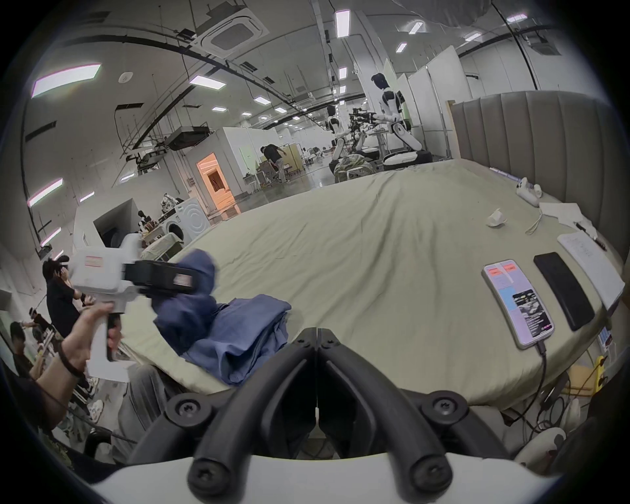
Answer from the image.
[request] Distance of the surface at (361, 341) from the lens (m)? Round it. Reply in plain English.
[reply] It's roughly 0.2 m from the lens.
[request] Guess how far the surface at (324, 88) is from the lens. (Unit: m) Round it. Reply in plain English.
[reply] Somewhere near 6.1 m.
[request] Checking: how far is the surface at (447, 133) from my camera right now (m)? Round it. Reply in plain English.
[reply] Somewhere near 2.2 m.
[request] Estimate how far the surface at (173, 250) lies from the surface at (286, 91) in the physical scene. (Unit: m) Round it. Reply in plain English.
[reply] Just about 8.3 m.
